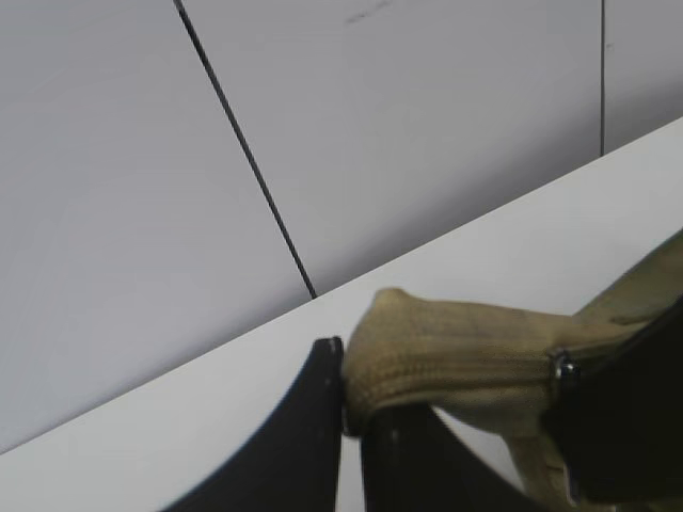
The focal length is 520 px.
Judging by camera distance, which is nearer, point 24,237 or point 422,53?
point 24,237

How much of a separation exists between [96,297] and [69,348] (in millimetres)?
57

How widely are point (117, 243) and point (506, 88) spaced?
395 millimetres

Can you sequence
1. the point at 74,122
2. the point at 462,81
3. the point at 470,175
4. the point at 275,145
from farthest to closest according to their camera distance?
the point at 470,175 → the point at 462,81 → the point at 275,145 → the point at 74,122

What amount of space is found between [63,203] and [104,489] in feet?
0.758

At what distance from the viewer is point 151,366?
1.689ft

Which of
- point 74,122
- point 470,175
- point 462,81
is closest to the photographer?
point 74,122

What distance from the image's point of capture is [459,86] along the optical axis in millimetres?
507

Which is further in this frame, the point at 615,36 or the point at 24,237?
the point at 615,36

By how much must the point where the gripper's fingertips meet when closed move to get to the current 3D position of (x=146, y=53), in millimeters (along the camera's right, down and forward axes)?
(-142, -164, 259)

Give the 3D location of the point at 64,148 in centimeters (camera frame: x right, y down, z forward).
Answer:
(-20.3, -6.5, 38.7)

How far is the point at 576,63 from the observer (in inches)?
21.71

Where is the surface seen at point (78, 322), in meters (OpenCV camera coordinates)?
(-0.229, 0.074, 0.461)

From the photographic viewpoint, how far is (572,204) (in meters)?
0.521

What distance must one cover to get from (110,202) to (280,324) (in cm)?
19.1

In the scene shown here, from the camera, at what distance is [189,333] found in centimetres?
51.5

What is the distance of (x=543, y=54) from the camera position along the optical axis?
0.529m

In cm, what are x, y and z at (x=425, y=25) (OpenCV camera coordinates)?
(7.3, -18.6, 46.1)

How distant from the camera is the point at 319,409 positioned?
86 mm

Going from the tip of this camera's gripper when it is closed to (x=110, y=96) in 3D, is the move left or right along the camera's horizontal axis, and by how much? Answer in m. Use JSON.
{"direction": "left", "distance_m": 0.170}

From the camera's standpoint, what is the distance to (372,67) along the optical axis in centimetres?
46.0

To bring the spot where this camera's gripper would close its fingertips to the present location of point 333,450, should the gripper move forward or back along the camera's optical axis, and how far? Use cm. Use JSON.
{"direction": "back", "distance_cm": 4.4}

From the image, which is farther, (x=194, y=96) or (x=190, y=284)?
(x=190, y=284)

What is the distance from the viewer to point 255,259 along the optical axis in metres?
0.505

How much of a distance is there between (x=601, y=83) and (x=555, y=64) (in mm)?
78

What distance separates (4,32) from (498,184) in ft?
1.549

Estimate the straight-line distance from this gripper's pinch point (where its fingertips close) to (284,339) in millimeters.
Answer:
383
